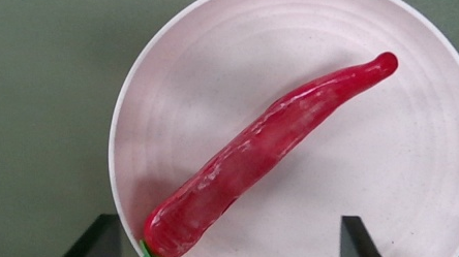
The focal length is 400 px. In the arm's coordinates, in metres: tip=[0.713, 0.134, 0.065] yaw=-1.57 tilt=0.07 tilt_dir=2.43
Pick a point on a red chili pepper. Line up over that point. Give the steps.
Red chili pepper: pixel (264, 149)
Going straight down, the gripper lands at: (240, 183)
Error right in the image ~ 0.012 m
Error up in the image ~ 0.018 m
Image right, in the arm's axes = (cos(yaw), sin(yaw)) = (cos(-1.57), sin(-1.57)) = (0.001, -1.000)
Image up, in the arm's axes = (-sin(yaw), cos(yaw)) = (1.000, 0.001)
Move = error right * image right + error up * image up = 0.012 * (0.001, -1.000) + 0.018 * (1.000, 0.001) = (0.018, -0.012) m
New position = tip + move = (0.713, 0.134) + (0.018, -0.012) = (0.731, 0.122) m
Distance to move = sqrt(0.018**2 + (-0.012)**2) = 0.022 m
Lined up before moving (within 0.02 m)? 0.022 >= 0.02, so no
